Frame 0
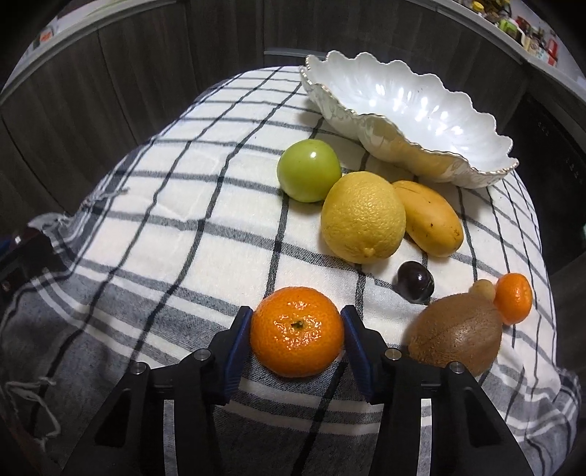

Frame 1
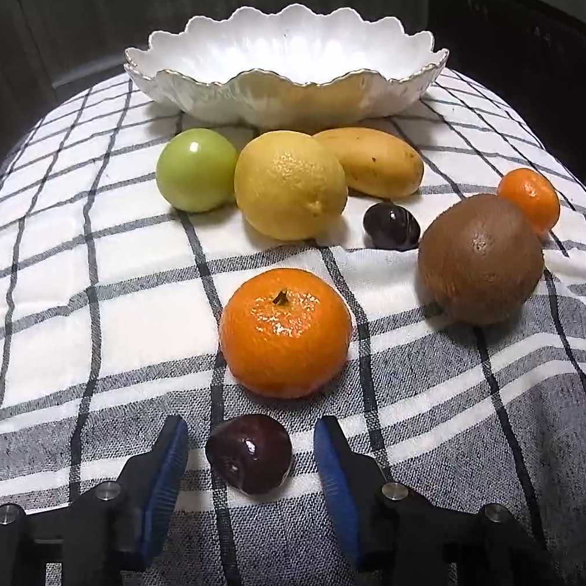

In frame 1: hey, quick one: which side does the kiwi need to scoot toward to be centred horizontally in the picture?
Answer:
Left
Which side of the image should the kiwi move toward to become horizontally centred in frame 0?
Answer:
Left
